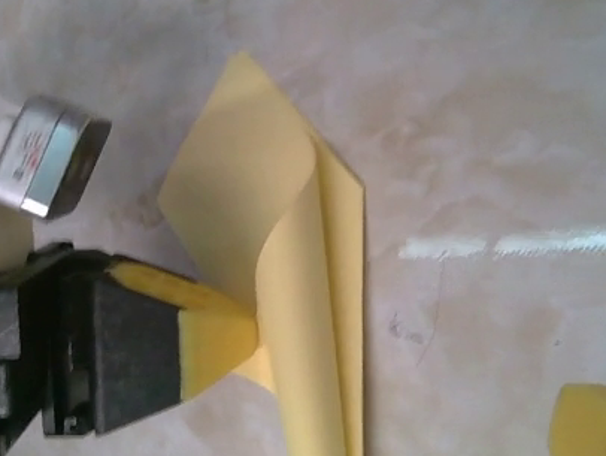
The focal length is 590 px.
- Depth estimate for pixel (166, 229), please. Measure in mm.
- 296mm
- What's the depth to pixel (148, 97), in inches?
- 11.9in
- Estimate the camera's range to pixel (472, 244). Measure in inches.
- 7.1in
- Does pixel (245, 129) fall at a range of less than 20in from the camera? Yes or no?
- Yes
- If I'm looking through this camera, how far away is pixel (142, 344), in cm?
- 20.7cm
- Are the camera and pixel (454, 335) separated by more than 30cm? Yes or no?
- No
